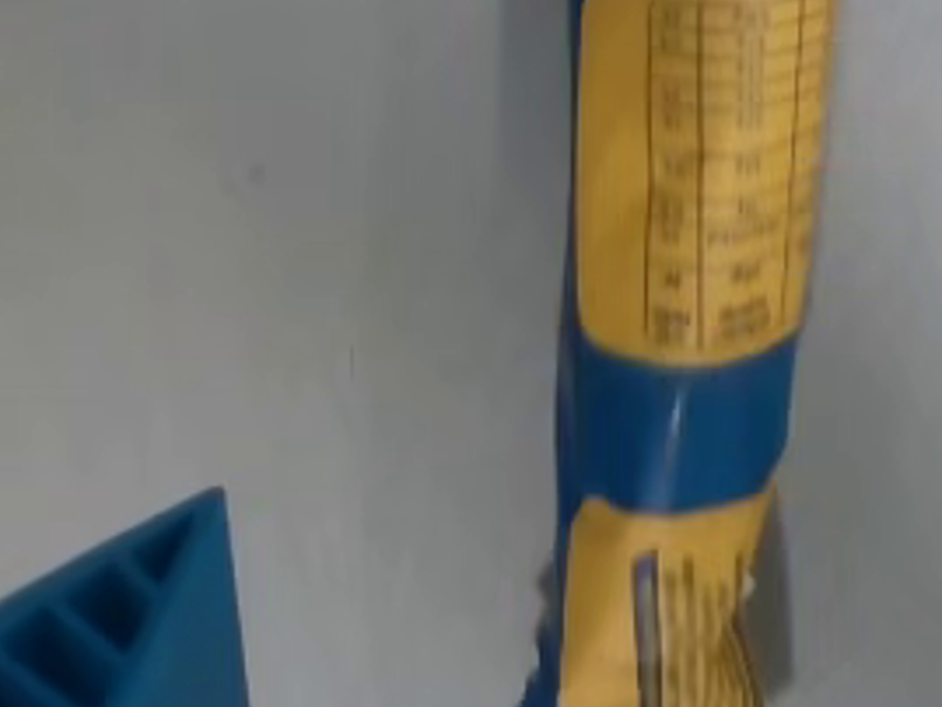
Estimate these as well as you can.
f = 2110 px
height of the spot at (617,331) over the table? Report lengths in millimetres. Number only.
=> 32
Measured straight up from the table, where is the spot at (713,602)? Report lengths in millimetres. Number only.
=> 32
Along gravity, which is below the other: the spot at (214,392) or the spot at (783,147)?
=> spot at (214,392)
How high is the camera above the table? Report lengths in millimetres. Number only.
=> 290
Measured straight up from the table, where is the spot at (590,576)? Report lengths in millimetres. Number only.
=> 30
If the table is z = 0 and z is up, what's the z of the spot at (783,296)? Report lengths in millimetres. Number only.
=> 30
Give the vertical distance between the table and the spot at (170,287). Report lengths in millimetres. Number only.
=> 0
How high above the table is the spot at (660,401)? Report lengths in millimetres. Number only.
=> 35
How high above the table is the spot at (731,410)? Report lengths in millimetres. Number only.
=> 34
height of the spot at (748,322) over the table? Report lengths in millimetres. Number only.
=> 34
